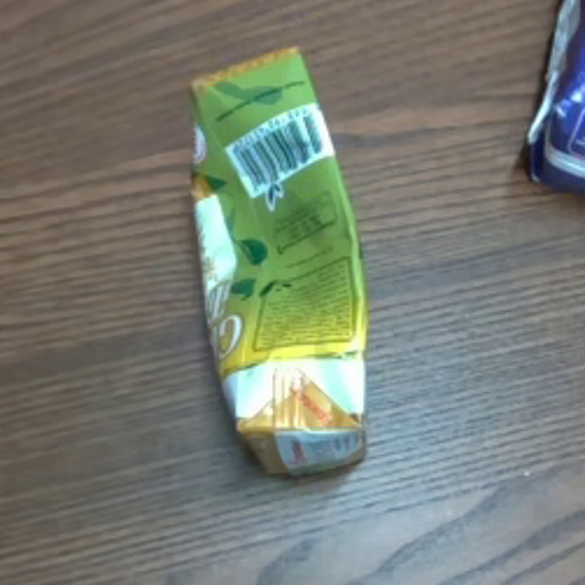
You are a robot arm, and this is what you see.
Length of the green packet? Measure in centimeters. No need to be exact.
~14 centimeters.

